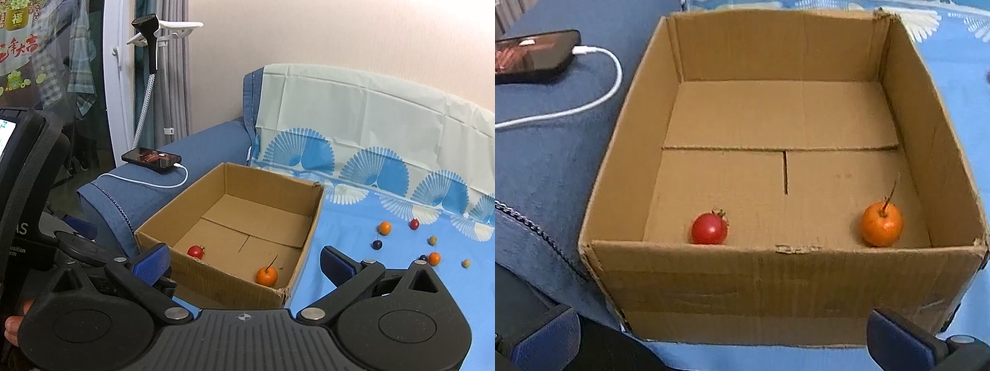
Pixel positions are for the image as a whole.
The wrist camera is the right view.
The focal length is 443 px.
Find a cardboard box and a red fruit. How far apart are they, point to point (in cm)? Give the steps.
Cardboard box: at (789, 282), depth ≈ 28.6 cm
Red fruit: at (709, 227), depth ≈ 37.6 cm
Gap in the image plane ≈ 6.4 cm
Depth gap = 37.6 - 28.6 = 9.0 cm
Straight-line distance = sqrt(gap in the image plane^2 + depth gap^2) = sqrt(6.4^2 + 9.0^2) = 11.0 cm
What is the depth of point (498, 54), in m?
0.386
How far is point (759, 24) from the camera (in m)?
0.491
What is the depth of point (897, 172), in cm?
43.1
